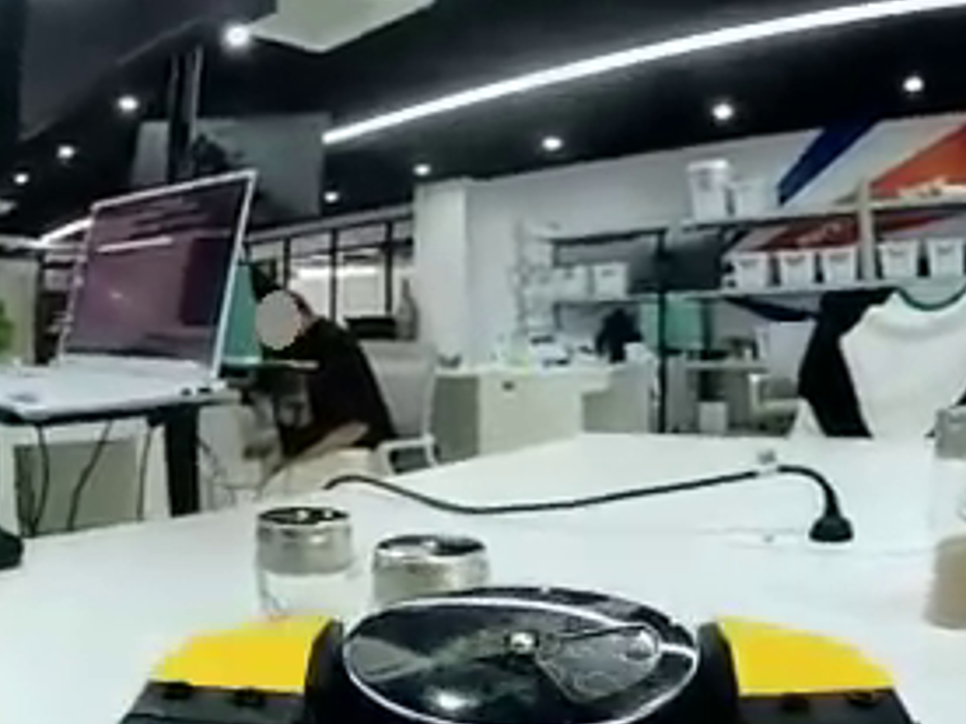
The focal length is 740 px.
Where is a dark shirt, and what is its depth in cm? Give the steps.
Position in the image: (323, 396)
Edges: (321, 318), (336, 429)
Span in pixels = sqrt((336 - 321)^2 + (429 - 318)^2) = 112 px
Real span ≈ 36.9 cm
Distance from the camera = focal length * real span / span in pixels = 740 * 36.9 / 112 = 243.8 cm
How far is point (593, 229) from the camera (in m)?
5.953
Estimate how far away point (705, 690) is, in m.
0.092
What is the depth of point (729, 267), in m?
5.456
